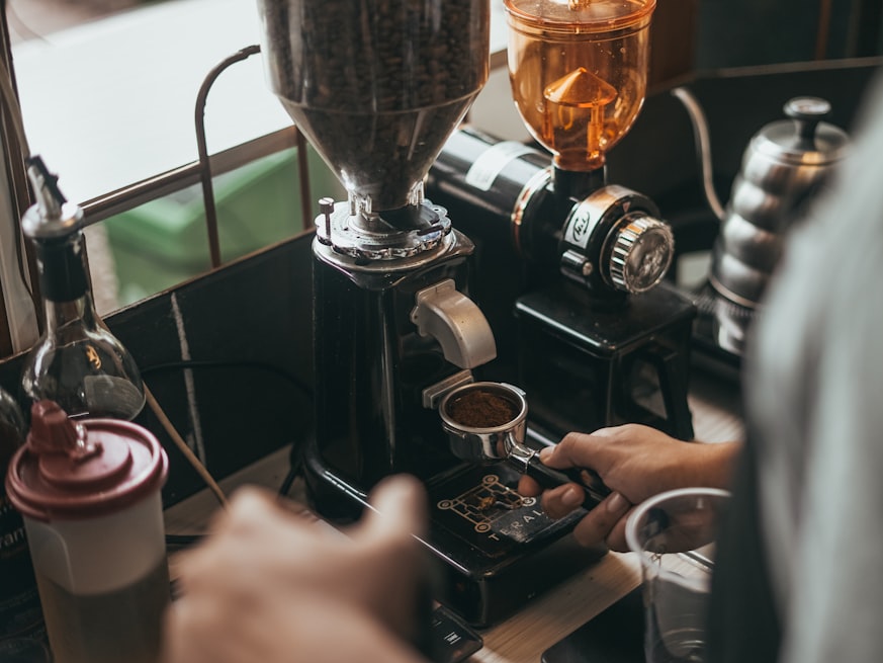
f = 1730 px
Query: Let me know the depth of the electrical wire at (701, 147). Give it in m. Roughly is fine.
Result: 1.8
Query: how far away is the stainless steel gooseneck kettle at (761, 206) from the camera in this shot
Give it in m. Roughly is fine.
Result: 1.6
